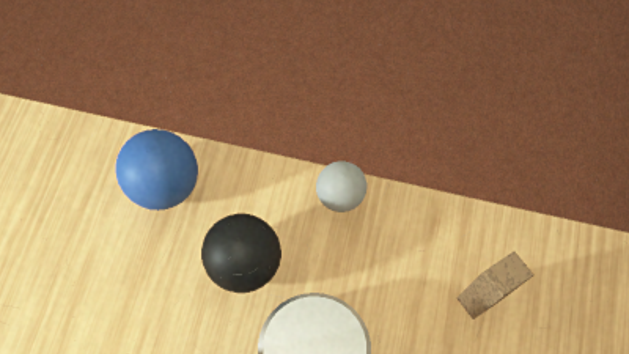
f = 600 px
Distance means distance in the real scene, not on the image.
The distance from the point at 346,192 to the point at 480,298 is 132 mm.
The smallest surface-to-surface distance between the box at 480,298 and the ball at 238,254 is 146 mm.
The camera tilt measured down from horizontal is 64°.
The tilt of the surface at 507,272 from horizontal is 0°.
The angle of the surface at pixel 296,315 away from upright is 90°.
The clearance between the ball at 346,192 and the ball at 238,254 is 50 mm.
